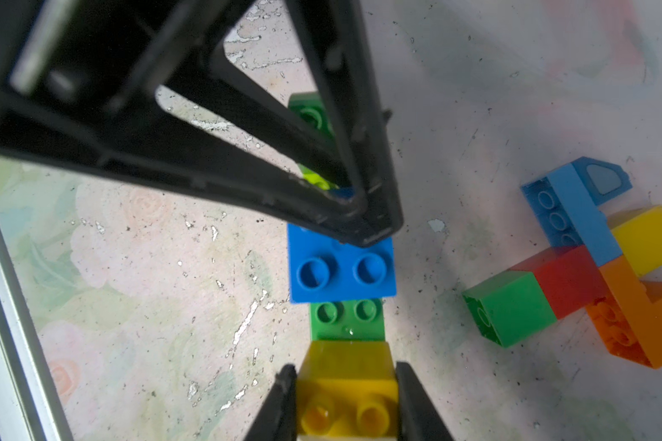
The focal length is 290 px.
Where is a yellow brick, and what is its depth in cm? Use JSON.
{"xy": [346, 394], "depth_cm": 8.2}
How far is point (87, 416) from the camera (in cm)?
20.7
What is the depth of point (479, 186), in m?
0.230
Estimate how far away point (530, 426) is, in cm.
20.2
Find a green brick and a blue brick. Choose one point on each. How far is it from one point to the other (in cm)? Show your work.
Green brick: at (346, 323), depth ≈ 10.3 cm
Blue brick: at (342, 274), depth ≈ 8.4 cm
Difference in the image plane ≈ 2.1 cm
Depth difference = 10.3 - 8.4 = 1.9 cm
Straight-line distance = √(difference in the image plane² + depth difference²) = √(2.1² + 1.9²) = 2.8 cm
